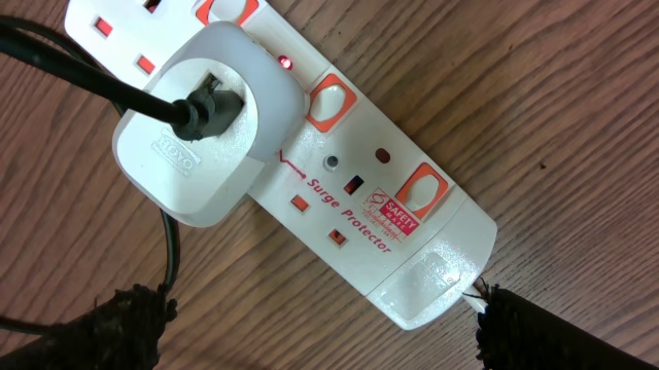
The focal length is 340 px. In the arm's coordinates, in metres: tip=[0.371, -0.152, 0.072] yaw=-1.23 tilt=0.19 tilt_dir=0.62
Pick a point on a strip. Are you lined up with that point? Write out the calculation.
Strip: at (391, 215)
Going straight down, the gripper lands at: (333, 235)
Offset right in the image ≈ 0.025 m
Offset up in the image ≈ 0.010 m
Image right, in the arm's axes = (cos(yaw), sin(yaw)) = (cos(-1.23), sin(-1.23)) = (0.334, -0.942)
Image up, in the arm's axes = (-sin(yaw), cos(yaw)) = (0.942, 0.334)
Move = offset right * image right + offset up * image up = 0.025 * (0.334, -0.942) + 0.010 * (0.942, 0.334) = (0.018, -0.020) m
Target = tip + move = (0.371, -0.152) + (0.018, -0.020) = (0.389, -0.172) m
Length of the move = sqrt(0.018^2 + (-0.020)^2) = 0.027 m
Lined up (within 0.02 m)? 0.027 >= 0.02, so no
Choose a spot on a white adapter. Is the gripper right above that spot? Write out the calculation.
White adapter: at (208, 173)
Going straight down, the gripper lands at: (333, 235)
Offset right in the image ≈ -0.040 m
Offset up in the image ≈ 0.033 m
Image right, in the arm's axes = (cos(yaw), sin(yaw)) = (cos(-1.23), sin(-1.23)) = (0.334, -0.942)
Image up, in the arm's axes = (-sin(yaw), cos(yaw)) = (0.942, 0.334)
Move = offset right * image right + offset up * image up = -0.040 * (0.334, -0.942) + 0.033 * (0.942, 0.334) = (0.018, 0.049) m
Target = tip + move = (0.371, -0.152) + (0.018, 0.049) = (0.389, -0.103) m
Length of the move = sqrt(0.018^2 + 0.049^2) = 0.052 m
Lined up (within 0.02 m)? 0.052 >= 0.02, so no
